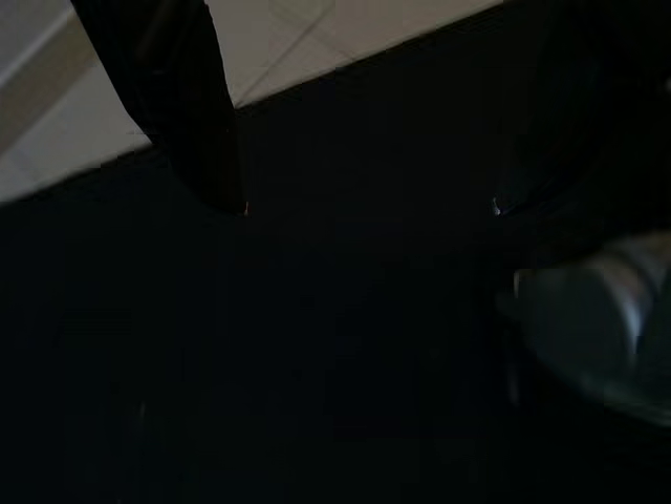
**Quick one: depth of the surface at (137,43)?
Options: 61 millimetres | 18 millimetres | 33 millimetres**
61 millimetres

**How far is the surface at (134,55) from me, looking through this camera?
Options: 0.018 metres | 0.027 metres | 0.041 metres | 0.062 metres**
0.062 metres

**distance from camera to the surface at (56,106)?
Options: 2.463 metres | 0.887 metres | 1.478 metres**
0.887 metres

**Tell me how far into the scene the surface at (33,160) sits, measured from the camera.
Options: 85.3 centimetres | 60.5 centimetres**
85.3 centimetres

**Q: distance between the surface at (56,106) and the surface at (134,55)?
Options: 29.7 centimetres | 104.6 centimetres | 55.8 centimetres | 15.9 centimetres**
104.6 centimetres

